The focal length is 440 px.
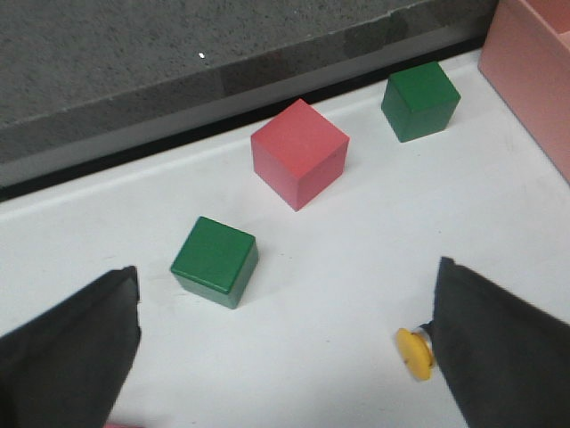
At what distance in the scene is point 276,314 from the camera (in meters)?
0.353

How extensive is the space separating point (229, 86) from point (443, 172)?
0.701 feet

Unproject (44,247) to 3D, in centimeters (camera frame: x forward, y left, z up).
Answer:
(38.4, 21.0, -4.6)

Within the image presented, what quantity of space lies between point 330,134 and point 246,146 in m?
0.102

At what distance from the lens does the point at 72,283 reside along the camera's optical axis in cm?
36.9

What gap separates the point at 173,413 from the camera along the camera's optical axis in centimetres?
32.0

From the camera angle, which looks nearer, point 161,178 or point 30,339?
point 30,339

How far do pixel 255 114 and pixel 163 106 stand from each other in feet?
0.348

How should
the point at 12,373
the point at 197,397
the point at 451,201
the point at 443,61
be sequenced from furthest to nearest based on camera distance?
the point at 443,61 → the point at 451,201 → the point at 197,397 → the point at 12,373

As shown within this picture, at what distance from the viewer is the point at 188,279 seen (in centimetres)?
32.2

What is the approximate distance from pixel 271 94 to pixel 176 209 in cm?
13.8

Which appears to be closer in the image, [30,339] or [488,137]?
[30,339]

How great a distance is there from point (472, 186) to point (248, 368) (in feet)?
0.836

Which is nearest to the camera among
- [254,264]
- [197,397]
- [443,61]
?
[197,397]

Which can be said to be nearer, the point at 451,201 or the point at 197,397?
the point at 197,397

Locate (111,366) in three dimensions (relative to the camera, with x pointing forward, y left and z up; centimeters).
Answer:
(8.9, 3.5, -3.5)

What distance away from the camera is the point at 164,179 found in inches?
16.28

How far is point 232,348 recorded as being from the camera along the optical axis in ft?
1.118

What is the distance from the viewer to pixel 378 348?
34.1cm

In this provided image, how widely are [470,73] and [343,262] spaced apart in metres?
0.257

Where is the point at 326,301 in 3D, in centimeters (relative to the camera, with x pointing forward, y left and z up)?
(35.8, -3.3, -8.8)

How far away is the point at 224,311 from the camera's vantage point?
0.354 metres

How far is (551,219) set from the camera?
0.389 m
